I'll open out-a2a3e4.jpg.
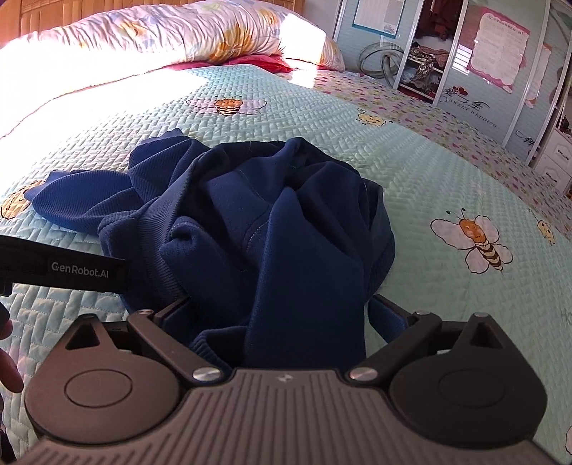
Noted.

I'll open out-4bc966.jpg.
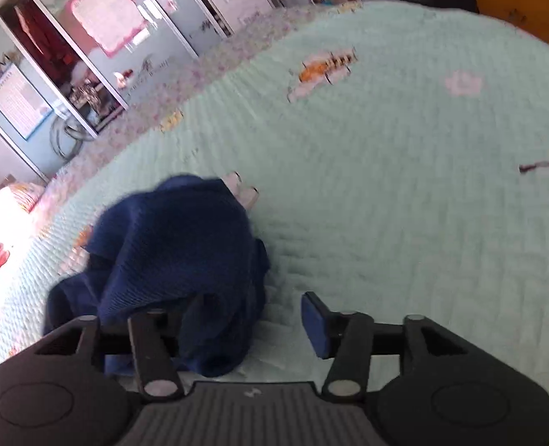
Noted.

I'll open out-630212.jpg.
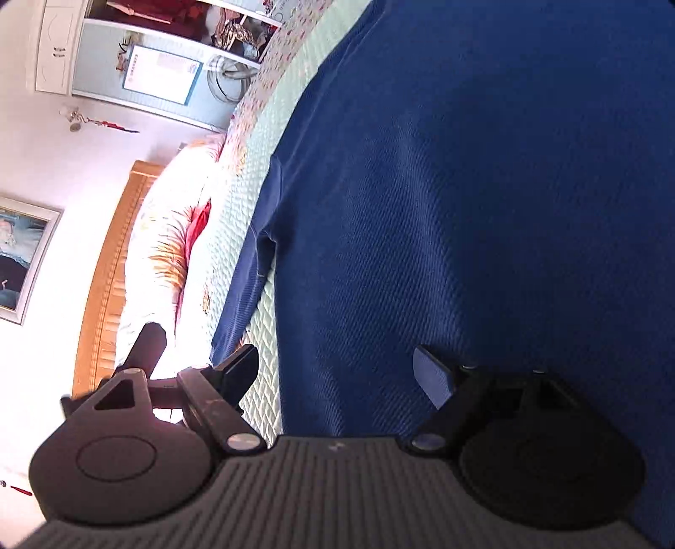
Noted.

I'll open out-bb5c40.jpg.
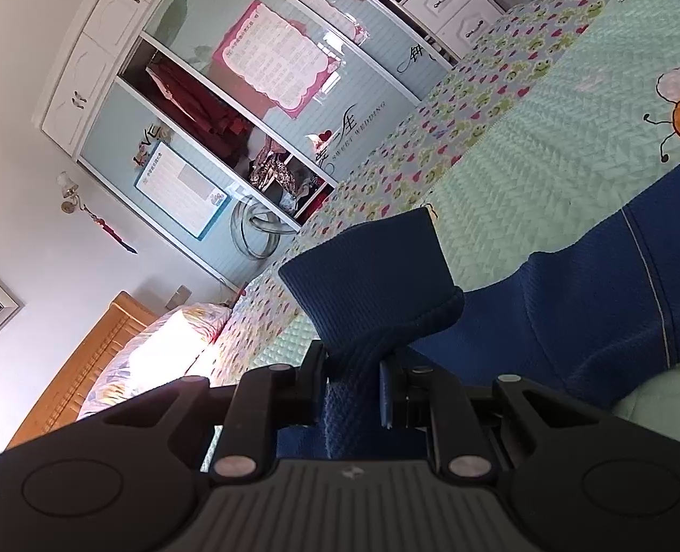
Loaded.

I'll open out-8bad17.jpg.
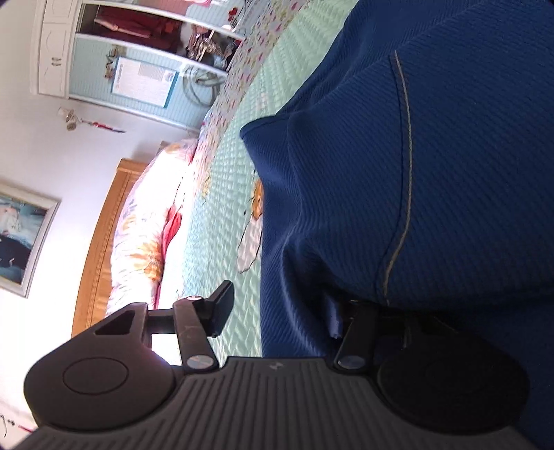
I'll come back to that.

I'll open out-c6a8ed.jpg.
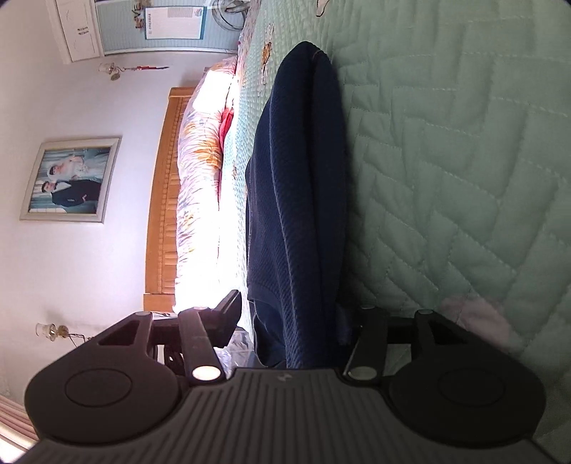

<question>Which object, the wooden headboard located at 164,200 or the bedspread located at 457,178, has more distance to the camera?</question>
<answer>wooden headboard</answer>
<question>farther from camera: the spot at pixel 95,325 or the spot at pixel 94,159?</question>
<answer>spot at pixel 94,159</answer>
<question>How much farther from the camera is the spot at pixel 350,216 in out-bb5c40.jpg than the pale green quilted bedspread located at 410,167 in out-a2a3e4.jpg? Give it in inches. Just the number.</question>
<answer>20.9</answer>
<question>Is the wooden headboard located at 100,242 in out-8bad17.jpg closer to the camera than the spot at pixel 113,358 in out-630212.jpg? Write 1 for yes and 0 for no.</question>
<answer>0</answer>
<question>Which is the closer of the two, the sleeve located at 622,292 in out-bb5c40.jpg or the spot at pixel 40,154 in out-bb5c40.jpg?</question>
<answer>sleeve located at 622,292 in out-bb5c40.jpg</answer>
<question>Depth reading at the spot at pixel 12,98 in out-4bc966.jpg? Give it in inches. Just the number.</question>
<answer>66.6</answer>
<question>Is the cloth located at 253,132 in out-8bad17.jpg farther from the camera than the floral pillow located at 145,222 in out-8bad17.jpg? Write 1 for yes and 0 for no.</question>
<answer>0</answer>
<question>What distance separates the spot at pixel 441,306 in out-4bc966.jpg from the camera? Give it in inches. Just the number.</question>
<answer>6.4</answer>
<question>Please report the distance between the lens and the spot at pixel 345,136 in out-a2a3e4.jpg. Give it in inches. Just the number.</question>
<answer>20.1</answer>
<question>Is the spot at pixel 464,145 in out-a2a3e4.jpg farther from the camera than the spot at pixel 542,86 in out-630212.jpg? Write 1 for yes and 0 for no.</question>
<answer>1</answer>
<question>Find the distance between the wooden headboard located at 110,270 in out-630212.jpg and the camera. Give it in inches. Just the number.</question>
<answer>49.2</answer>
